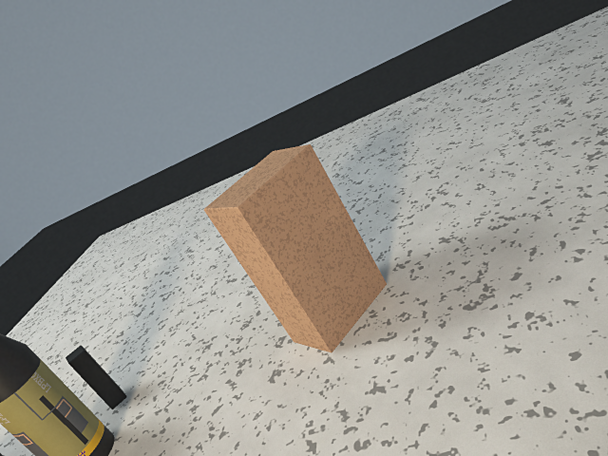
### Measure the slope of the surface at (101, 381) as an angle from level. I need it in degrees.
Around 90 degrees

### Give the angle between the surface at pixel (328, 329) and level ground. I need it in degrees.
Around 90 degrees

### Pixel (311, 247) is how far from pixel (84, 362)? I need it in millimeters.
Around 258 millimeters

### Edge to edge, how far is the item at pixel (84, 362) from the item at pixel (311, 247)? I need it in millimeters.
Around 192 millimeters

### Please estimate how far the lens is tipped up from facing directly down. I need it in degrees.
Around 67 degrees

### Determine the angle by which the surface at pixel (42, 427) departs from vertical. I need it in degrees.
Around 0 degrees

